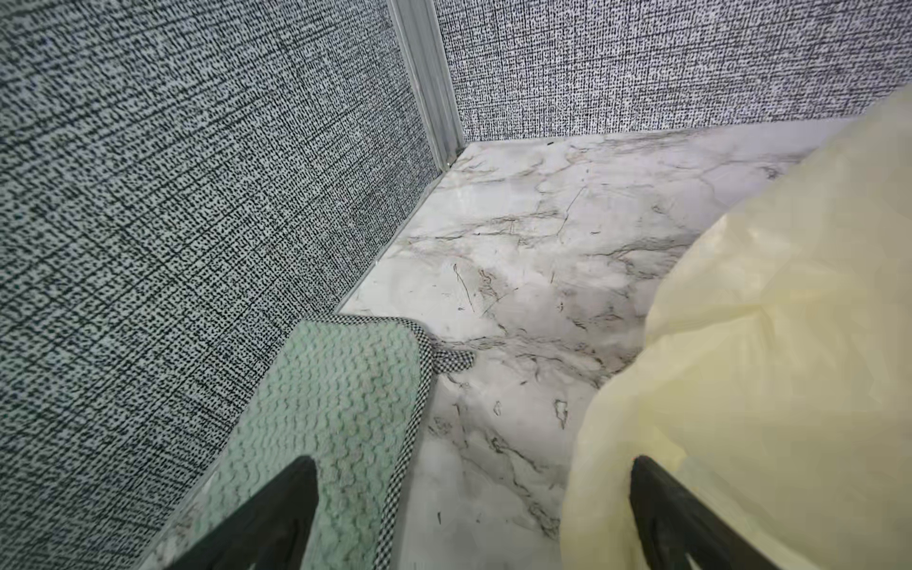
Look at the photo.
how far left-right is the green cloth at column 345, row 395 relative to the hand Left by 7.7 centimeters.
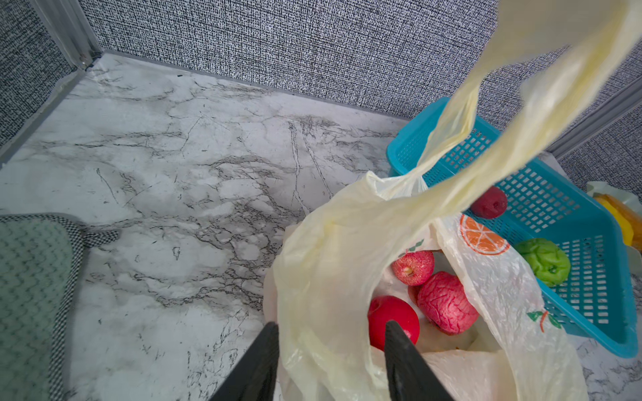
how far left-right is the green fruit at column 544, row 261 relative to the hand Right by 34.6 centimeters.
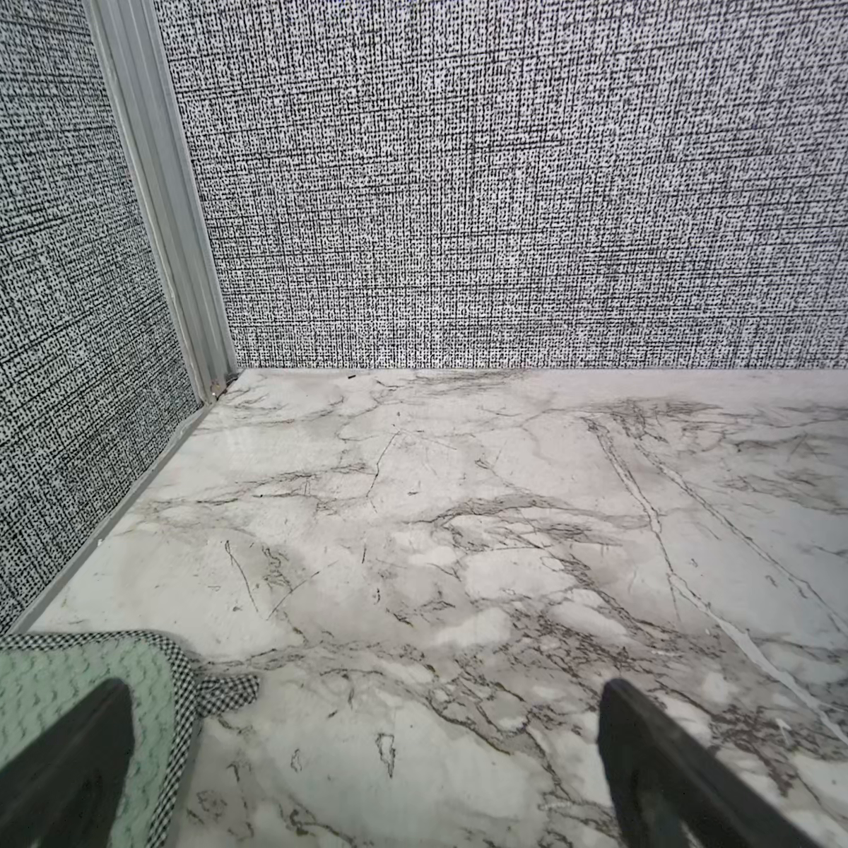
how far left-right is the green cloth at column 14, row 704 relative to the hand Left by 14.8 centimeters.
